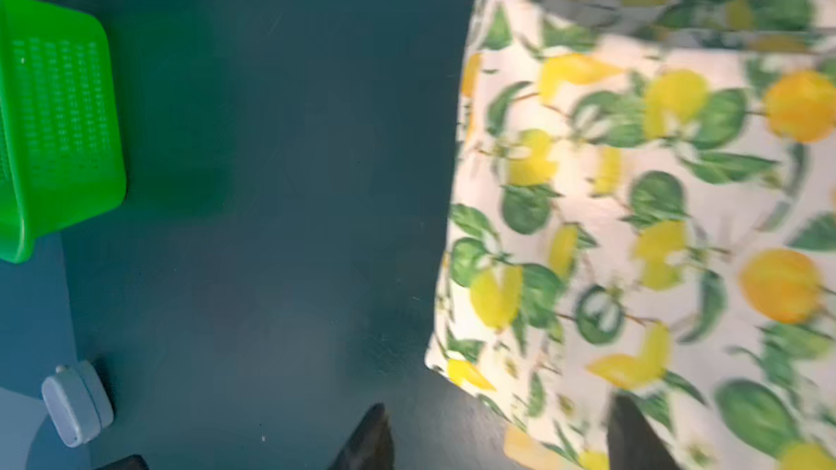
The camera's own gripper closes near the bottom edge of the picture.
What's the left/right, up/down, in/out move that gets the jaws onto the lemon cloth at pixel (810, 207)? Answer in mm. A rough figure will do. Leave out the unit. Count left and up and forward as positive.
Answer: [-94, +18, +58]
